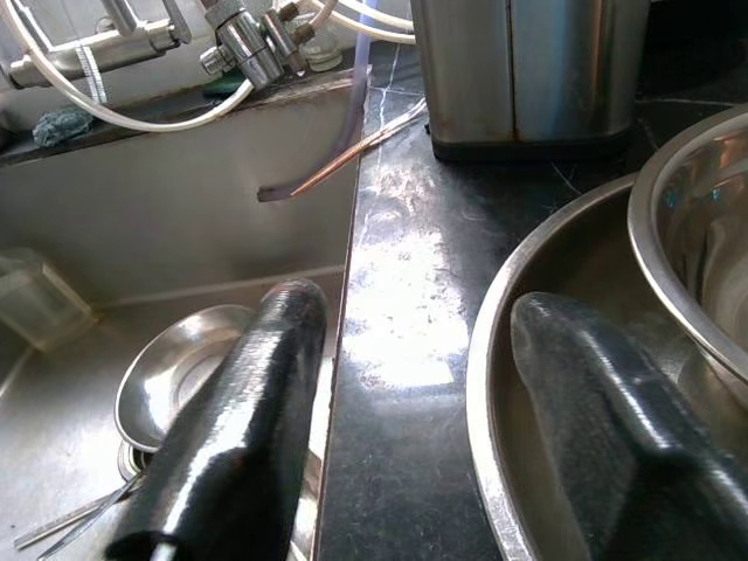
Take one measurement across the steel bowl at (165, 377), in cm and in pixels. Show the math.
Physical size ≈ 17.0 cm
Edges: (122, 436), (219, 305)
Size in pixels = √((219 - 122)² + (436 - 305)²) = 163 px
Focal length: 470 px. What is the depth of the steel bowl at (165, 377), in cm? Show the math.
Distance = focal length · physical size / size in pixels = 470 · 17.0 / 163 = 49.0 cm
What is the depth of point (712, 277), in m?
0.14
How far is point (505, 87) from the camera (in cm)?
23.0
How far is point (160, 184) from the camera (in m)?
0.51
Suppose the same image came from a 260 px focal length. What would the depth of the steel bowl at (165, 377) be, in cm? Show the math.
Distance = focal length · physical size / size in pixels = 260 · 17.0 / 163 = 27.1 cm
